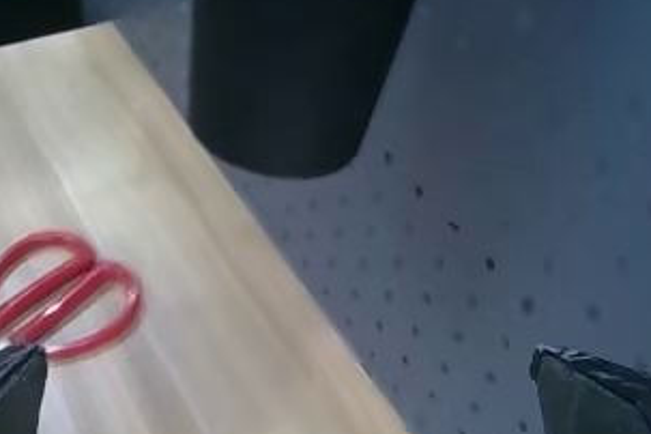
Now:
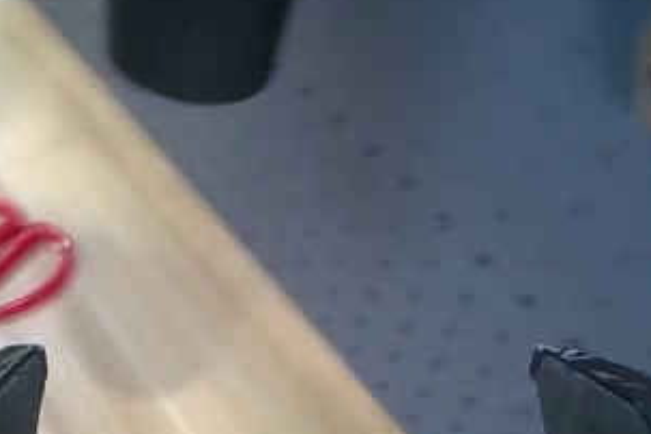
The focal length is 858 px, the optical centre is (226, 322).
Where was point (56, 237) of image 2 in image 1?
[125, 277]
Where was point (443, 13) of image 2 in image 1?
[545, 93]
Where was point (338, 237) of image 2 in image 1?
[414, 305]
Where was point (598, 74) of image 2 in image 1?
out of view
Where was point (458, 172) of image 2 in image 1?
[548, 258]
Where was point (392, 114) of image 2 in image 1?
[481, 189]
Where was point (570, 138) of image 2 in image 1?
out of view
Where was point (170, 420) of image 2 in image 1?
out of view
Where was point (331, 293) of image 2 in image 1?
[403, 360]
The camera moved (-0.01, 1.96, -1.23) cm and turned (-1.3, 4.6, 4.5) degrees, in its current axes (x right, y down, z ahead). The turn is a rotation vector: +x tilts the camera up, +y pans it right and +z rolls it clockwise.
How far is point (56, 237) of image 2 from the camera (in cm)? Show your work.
Same point in image 1: (125, 277)
Lens distortion: small
Corrected for the turn = (125, 277) rotated by (1.3, -4.6, -4.5) degrees = (50, 268)
Shift in y = 268 - 237 = 31 px
Pixels from centre = 268 - 322 = -54 px
Depth = (focal length · move down - pixels from centre · move ahead) / shift = (858 · 1.96 - (-54) · (-1.23)) / 31 = (1681.68 - 66.42) / 31 = 1615.26 / 31 = 52.1 cm
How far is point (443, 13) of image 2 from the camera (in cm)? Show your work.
Same point in image 1: (545, 93)
Lens distortion: small
Corrected for the turn = (545, 93) rotated by (1.3, -4.6, -4.5) degrees = (451, 57)
Shift in y = 57 - 13 = 44 px
Pixels from centre = 57 - 322 = -265 px
Depth = (focal length · move down - pixels from centre · move ahead) / shift = (858 · 1.96 - (-265) · (-1.23)) / 44 = (1681.68 - 325.95) / 44 = 1355.73 / 44 = 30.8 cm
